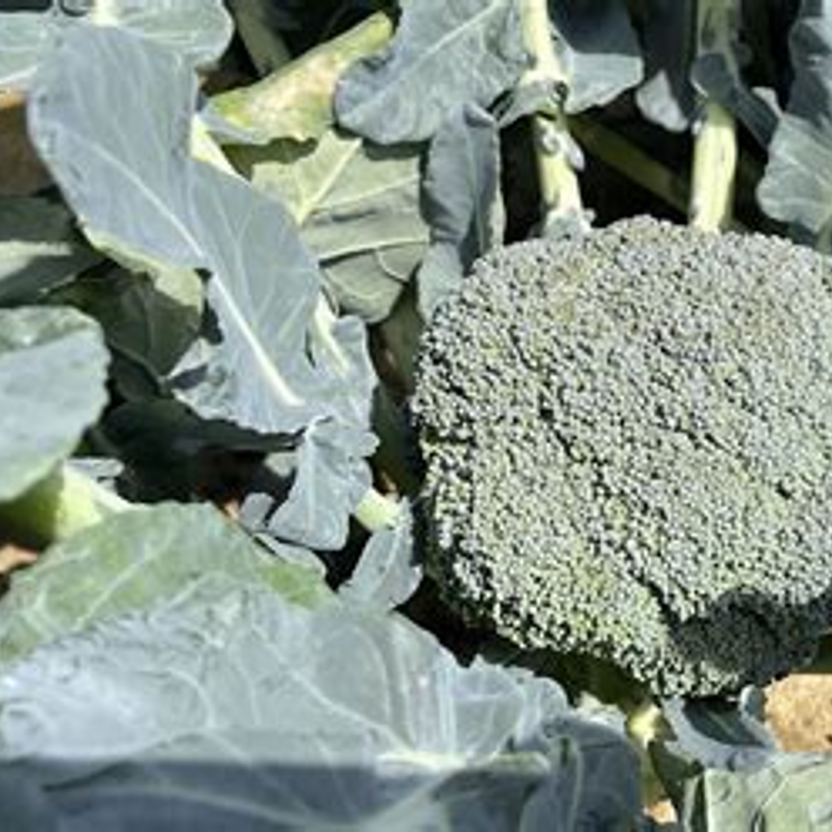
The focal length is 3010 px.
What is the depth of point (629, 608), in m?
0.852
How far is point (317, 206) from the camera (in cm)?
91.9
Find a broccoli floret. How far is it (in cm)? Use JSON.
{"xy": [682, 454], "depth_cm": 85.0}
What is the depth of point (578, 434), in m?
0.852
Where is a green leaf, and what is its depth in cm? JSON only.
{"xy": [182, 223], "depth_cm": 80.7}
